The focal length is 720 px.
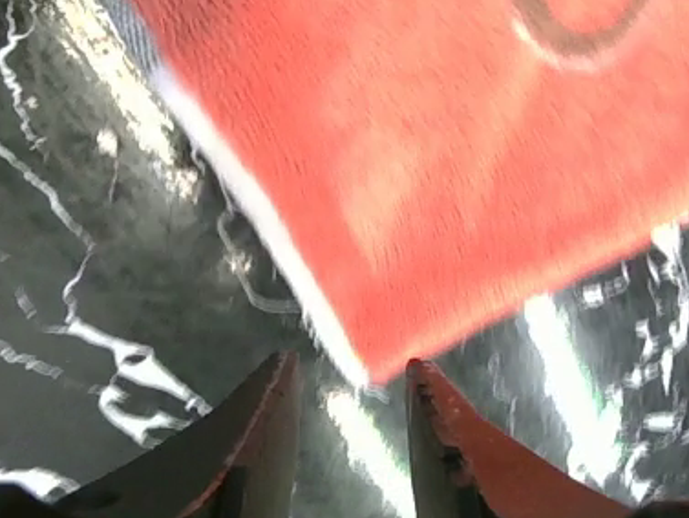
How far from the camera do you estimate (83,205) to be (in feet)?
0.591

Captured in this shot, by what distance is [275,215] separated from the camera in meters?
0.155

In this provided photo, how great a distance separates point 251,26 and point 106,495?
0.309 feet

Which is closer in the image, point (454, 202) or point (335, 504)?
point (454, 202)

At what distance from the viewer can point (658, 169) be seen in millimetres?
169

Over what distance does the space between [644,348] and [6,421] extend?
20.3cm

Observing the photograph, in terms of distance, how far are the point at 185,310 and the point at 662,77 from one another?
0.135m

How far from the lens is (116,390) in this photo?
211mm

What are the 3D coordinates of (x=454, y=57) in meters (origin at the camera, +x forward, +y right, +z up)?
(0.150, 0.023, 0.042)

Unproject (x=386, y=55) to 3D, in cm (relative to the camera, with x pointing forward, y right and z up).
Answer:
(14.6, 0.9, 4.1)

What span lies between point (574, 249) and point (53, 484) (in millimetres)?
175

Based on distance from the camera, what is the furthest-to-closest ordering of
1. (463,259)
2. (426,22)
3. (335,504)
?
1. (335,504)
2. (463,259)
3. (426,22)

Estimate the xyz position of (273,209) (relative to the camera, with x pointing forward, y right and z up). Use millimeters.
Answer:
(155, -15, 11)

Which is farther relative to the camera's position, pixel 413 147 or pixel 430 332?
pixel 430 332

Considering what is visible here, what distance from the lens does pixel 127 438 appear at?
221 millimetres

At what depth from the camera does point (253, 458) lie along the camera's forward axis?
0.089 m

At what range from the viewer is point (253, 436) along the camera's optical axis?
9.6cm

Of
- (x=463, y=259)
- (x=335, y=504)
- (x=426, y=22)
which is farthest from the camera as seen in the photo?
(x=335, y=504)

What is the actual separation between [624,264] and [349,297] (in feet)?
0.318

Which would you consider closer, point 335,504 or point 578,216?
point 578,216

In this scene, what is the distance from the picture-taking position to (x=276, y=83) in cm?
14.2

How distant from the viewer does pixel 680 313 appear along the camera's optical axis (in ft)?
0.752
